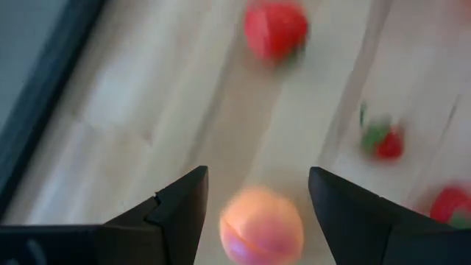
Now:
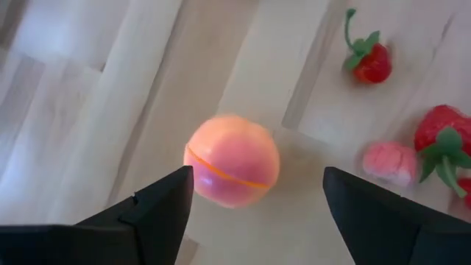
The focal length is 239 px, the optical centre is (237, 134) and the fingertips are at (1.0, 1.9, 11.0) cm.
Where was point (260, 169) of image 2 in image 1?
[287, 240]
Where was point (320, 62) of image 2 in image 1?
[340, 140]
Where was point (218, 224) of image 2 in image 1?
out of view
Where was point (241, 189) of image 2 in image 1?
[269, 258]
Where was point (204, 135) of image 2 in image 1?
[238, 208]
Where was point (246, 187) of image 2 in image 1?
[273, 256]
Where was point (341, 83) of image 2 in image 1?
[359, 160]
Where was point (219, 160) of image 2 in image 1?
[251, 232]
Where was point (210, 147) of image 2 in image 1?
[243, 220]
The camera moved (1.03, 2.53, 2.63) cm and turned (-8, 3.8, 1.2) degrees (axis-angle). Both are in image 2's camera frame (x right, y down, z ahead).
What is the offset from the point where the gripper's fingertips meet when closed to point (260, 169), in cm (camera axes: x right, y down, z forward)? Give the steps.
Match in image 1: (287, 240)
Lens distortion: small
With the camera's turn undone = (287, 240) rotated by (8, -3.8, -1.2) degrees = (270, 200)
Disparity in y = 200 − 169 = 31 px
Pixels from centre = 200 − 134 = 66 px
Depth = (focal length × move down − pixels from centre × move ahead) ÷ disparity = (239 × 2.53 − 66 × 2.63) ÷ 31 = (604.67 − 173.58) ÷ 31 = 431.09 ÷ 31 = 13.9 cm
Right of the camera = (x − centre x) × depth ÷ focal length = (260 − 237) × 13.9 ÷ 239 = 1.3 cm
Down from the camera = (y − centre y) × depth ÷ focal length = (169 − 134) × 13.9 ÷ 239 = 2.0 cm
From the fingertips = (right, down, depth) − fingertips = (1.3, 2.0, 13.9) − (1.0, 1.9, 11.0) = (0.3, 0.1, 2.9) cm
Between the fingers? no
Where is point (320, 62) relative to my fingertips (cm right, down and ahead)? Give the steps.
Match in image 1: (340, 140)
Lens distortion: small
With the camera's turn undone = (340, 140) rotated by (8, -3.8, -1.2) degrees = (322, 105)
Disparity in y = 105 − 62 = 43 px
Pixels from centre = 105 − 134 = -29 px
Depth = (focal length × move down − pixels from centre × move ahead) ÷ disparity = (239 × 2.53 − (-29) × 2.63) ÷ 43 = (604.67 − (-76.27)) ÷ 43 = 680.94 ÷ 43 = 15.8 cm
Right of the camera = (x − centre x) × depth ÷ focal length = (320 − 237) × 15.8 ÷ 239 = 5.5 cm
Down from the camera = (y − centre y) × depth ÷ focal length = (62 − 134) × 15.8 ÷ 239 = -4.8 cm
From the fingertips = (right, down, depth) − fingertips = (5.5, -4.8, 15.8) − (1.0, 1.9, 11.0) = (4.5, -6.7, 4.8) cm
Between the fingers? no
